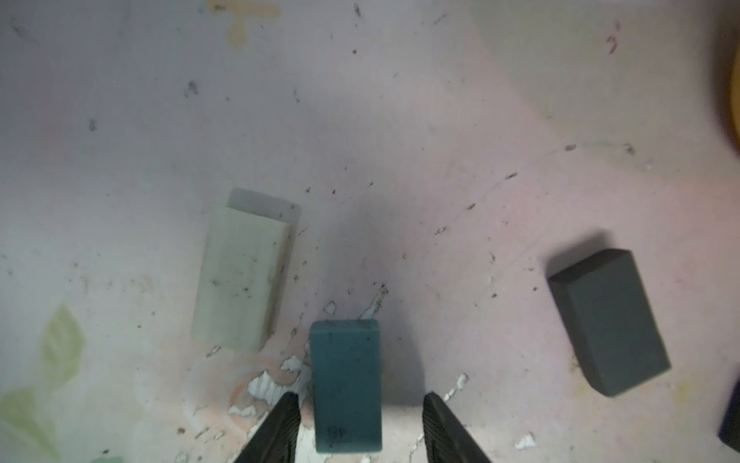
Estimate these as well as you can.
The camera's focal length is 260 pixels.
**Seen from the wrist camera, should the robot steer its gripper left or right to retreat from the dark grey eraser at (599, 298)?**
left

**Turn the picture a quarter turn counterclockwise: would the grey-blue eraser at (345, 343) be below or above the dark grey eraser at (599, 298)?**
below

